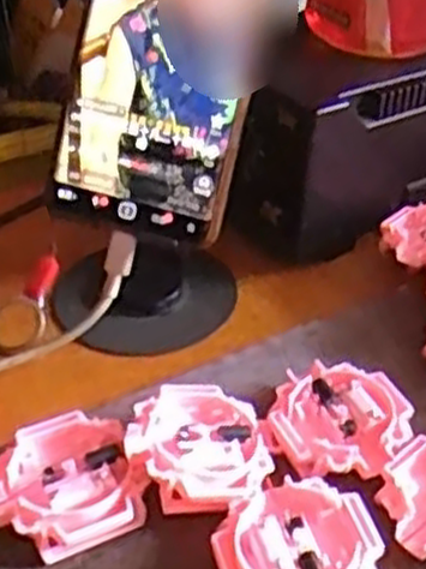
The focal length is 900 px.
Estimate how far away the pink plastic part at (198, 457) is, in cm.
32.7
